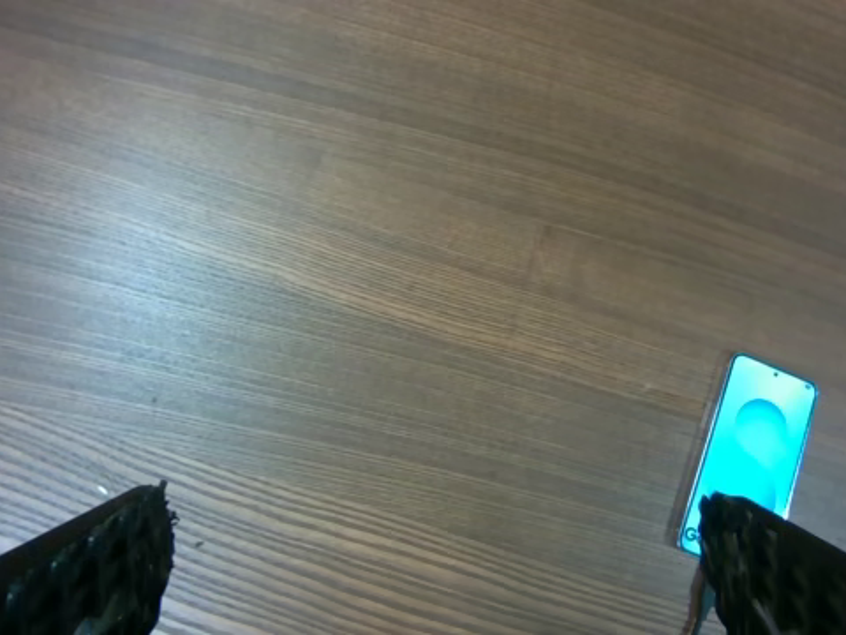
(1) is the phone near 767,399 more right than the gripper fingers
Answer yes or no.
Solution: Yes
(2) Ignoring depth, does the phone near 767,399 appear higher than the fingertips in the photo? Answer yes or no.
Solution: Yes.
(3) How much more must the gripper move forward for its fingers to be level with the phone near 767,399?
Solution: Something like 27.4 cm.
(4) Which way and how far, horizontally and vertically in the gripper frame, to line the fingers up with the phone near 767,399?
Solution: You'd move 23.1 cm to the right and 16.1 cm down.
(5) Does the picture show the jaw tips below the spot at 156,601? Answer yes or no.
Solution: No.
